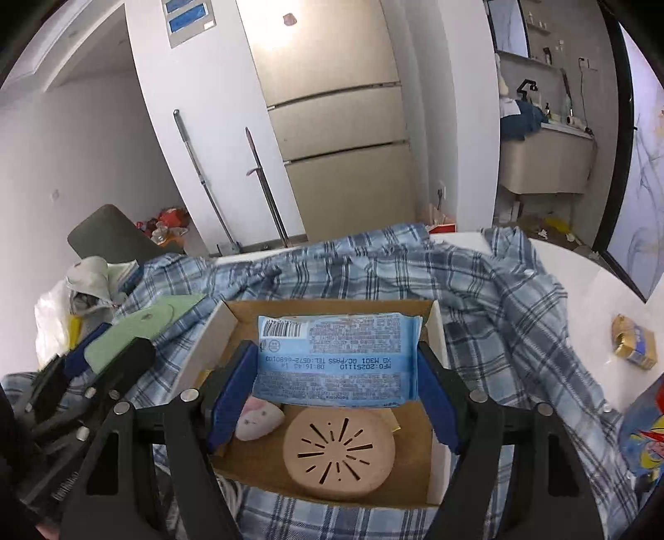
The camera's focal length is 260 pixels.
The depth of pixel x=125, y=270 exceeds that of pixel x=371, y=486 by 31.6 cm.
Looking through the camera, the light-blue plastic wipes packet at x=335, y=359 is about 10.5 cm away.
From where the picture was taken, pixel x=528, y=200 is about 143.4 cm away.
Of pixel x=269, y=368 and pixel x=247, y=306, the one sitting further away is pixel x=247, y=306.
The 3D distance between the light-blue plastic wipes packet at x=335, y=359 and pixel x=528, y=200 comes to 208.6 cm.
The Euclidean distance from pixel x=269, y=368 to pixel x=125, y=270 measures 55.7 cm.
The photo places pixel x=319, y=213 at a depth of 111.9 cm.
